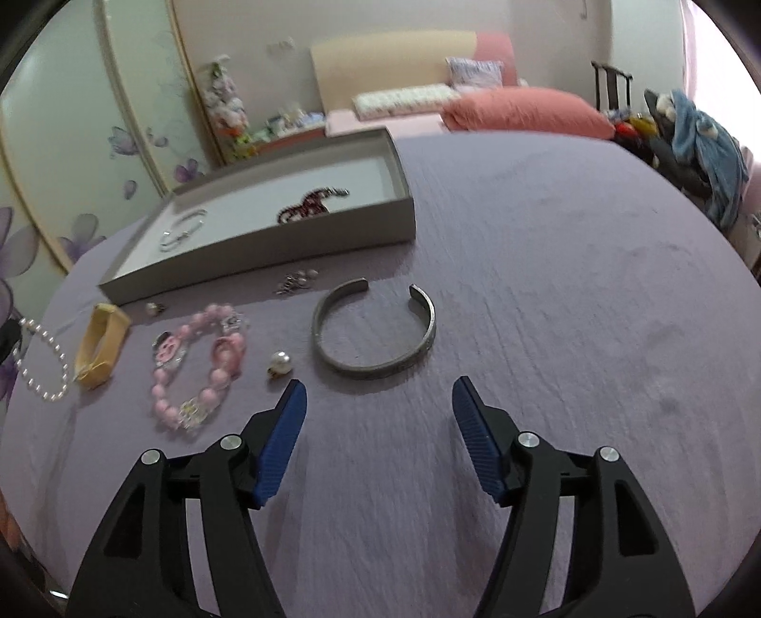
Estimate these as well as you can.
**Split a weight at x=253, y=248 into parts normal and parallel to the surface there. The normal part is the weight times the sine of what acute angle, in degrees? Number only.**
2

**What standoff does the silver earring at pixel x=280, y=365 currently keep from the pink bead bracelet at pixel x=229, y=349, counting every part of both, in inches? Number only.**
0.7

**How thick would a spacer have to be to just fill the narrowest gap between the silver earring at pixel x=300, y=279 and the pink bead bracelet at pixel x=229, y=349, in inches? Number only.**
1.2

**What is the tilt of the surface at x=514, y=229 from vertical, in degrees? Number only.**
90

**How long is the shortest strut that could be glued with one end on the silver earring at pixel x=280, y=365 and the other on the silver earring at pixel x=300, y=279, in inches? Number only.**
2.1

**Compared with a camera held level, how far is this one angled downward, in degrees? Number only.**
50

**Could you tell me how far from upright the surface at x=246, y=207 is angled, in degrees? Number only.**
90

